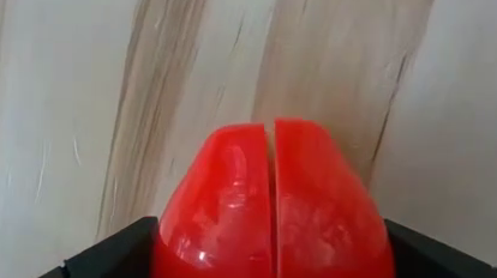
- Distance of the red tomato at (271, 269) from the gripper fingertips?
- 3.3 centimeters
